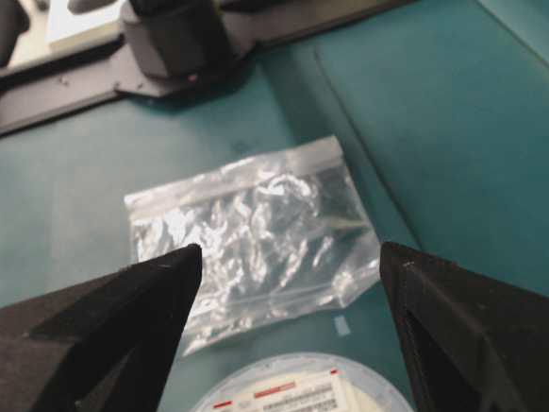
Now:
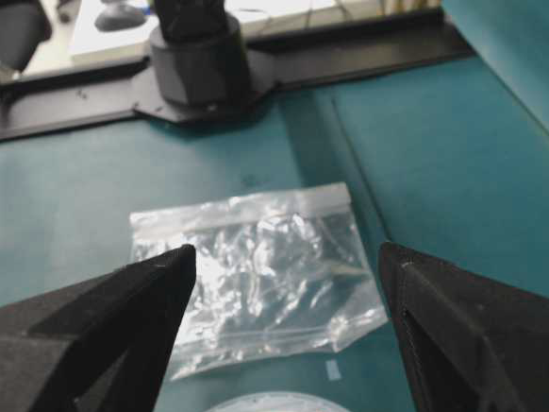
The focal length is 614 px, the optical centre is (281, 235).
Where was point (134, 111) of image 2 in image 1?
[116, 91]
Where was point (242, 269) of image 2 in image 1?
[242, 236]
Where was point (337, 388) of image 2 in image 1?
[347, 343]
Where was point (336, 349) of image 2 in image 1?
[343, 304]
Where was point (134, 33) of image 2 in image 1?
[106, 12]
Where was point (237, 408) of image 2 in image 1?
[251, 375]
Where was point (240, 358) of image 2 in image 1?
[248, 326]
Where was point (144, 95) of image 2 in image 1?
[124, 74]
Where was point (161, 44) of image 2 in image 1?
[133, 19]
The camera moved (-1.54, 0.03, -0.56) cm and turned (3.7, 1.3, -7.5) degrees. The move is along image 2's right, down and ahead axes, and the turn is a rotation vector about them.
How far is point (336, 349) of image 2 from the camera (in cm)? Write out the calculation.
In image 1: (343, 304)
Lens distortion: small
Without the rotation = (343, 304) rotated by (-3.7, -1.3, 7.5) degrees = (317, 351)
Shift in x = 317 − 336 = -19 px
Pixels from centre = 317 − 281 = 36 px
Depth = (focal length × move right − pixels from centre × move ahead) / shift = (614 × (-1.54) − 36 × (-0.56)) / (-19) = (-945.56 − (-20.16)) / (-19) = -925.4 / (-19) = 48.7 cm
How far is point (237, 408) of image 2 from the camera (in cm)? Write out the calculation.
In image 1: (251, 375)
Lens distortion: small
Without the rotation = (251, 375) rotated by (-3.7, -1.3, 7.5) degrees = (215, 411)
Shift in x = 215 − 237 = -22 px
Pixels from centre = 215 − 281 = -66 px
Depth = (focal length × move right − pixels from centre × move ahead) / shift = (614 × (-1.54) − (-66) × (-0.56)) / (-22) = (-945.56 − 36.96) / (-22) = -982.52 / (-22) = 44.7 cm
